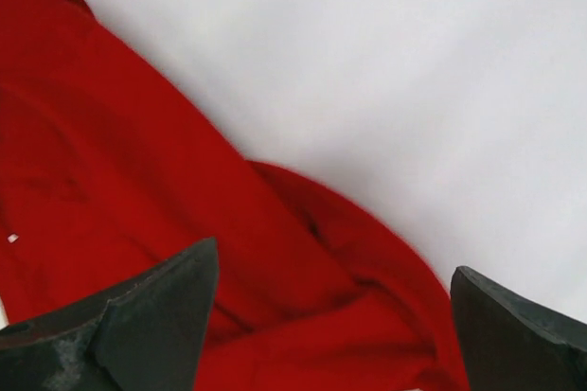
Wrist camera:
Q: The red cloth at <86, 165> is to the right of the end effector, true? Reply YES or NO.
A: NO
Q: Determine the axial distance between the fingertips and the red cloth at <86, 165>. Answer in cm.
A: Approximately 12cm
